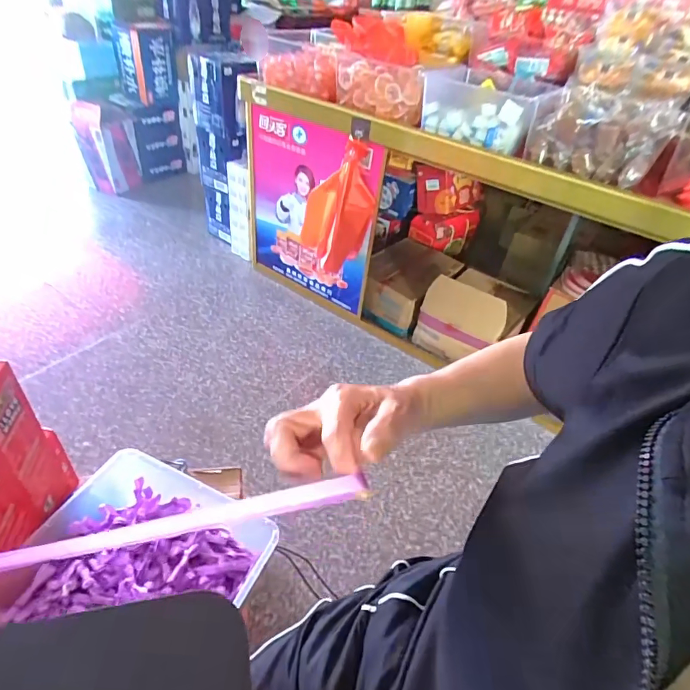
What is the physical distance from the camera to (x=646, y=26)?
132.2cm

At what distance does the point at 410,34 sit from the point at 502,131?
0.719 m

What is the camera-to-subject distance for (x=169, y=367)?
4.706 ft

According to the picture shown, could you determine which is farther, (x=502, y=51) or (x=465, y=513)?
(x=502, y=51)

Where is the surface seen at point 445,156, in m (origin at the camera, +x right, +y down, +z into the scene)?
(0.264, -0.498, 1.149)

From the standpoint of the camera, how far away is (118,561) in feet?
1.963

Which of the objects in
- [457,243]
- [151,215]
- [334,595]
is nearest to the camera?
[334,595]

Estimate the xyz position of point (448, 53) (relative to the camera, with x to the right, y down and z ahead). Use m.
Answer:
(0.347, -0.979, 1.448)

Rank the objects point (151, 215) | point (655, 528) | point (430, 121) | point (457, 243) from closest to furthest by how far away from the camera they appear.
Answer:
point (655, 528) → point (430, 121) → point (457, 243) → point (151, 215)

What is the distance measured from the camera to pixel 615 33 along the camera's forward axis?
1345mm

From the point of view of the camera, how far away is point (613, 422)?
22.1 centimetres

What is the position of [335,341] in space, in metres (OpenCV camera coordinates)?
(-0.035, -0.016, 1.631)

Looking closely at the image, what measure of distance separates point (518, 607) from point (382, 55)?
1671 mm

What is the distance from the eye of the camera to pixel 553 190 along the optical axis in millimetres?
1142

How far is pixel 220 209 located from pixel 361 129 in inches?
38.88

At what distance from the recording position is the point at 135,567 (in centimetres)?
60.4

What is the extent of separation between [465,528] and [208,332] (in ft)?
3.483

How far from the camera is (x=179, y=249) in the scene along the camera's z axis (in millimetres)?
2041

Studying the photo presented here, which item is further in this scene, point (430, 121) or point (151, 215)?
point (151, 215)

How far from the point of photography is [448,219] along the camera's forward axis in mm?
2060

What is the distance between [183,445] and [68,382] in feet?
1.541

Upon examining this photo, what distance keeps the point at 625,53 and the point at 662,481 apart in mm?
1616
